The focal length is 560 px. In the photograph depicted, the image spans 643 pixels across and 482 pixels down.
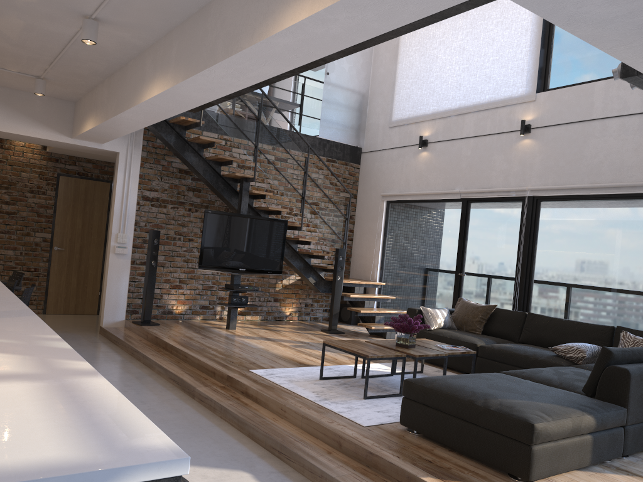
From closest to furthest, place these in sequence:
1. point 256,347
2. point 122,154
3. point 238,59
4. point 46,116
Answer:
point 238,59 < point 256,347 < point 46,116 < point 122,154

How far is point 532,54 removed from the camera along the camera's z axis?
684cm

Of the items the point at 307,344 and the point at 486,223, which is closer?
the point at 307,344

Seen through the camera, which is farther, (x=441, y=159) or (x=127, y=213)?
(x=441, y=159)

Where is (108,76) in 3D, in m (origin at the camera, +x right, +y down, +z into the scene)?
(-2.11, -1.72, 5.52)

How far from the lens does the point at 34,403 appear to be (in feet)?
4.43

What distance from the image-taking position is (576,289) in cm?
625

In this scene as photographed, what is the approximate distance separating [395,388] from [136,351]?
2.86 m

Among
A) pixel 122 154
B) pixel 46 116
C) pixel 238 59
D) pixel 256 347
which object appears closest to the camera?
pixel 238 59

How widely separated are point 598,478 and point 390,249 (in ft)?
18.9

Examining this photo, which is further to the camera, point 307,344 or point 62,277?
point 62,277

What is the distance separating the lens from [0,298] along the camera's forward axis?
3117 millimetres

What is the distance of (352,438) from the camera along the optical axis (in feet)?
11.4

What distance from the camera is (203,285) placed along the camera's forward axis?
790 cm

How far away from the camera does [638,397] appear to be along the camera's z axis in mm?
3601

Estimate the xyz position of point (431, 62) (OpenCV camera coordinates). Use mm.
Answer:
(1631, -2770, 8239)

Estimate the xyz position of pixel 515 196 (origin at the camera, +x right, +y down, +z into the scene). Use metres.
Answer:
(2.42, -0.66, 6.95)

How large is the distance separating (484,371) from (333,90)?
5279 mm

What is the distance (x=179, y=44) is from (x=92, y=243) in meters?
5.52

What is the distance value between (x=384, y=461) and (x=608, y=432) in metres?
1.41

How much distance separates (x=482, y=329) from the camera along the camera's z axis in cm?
636

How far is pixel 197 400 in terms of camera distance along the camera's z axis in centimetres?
462

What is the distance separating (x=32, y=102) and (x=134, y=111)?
240 centimetres
